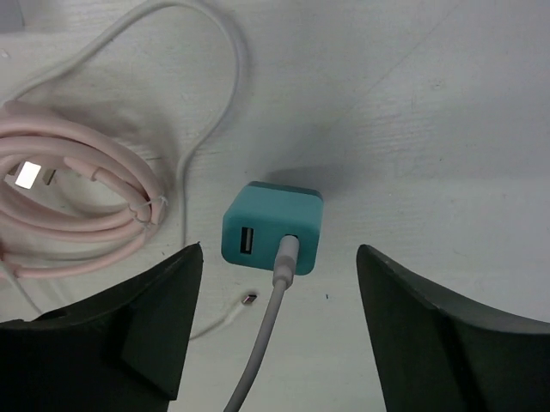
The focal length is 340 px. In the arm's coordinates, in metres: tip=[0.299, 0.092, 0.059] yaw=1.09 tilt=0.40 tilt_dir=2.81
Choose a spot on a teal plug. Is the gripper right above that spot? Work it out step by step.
Teal plug: pixel (268, 212)
Spot straight below the gripper: (278, 251)
Error right in the image: about -0.004 m
Error up in the image: about 0.021 m
Image right, in the arm's axes = (cos(yaw), sin(yaw)) = (cos(1.09), sin(1.09)) = (0.462, 0.887)
Image up, in the arm's axes = (-sin(yaw), cos(yaw)) = (-0.887, 0.462)
Move = error right * image right + error up * image up = -0.004 * (0.462, 0.887) + 0.021 * (-0.887, 0.462) = (-0.020, 0.006) m
Goal = tip + move = (0.299, 0.092) + (-0.020, 0.006) = (0.279, 0.098) m
Length of the move = sqrt((-0.020)^2 + 0.006^2) = 0.021 m
Lined up (within 0.02 m)? 0.021 >= 0.02, so no
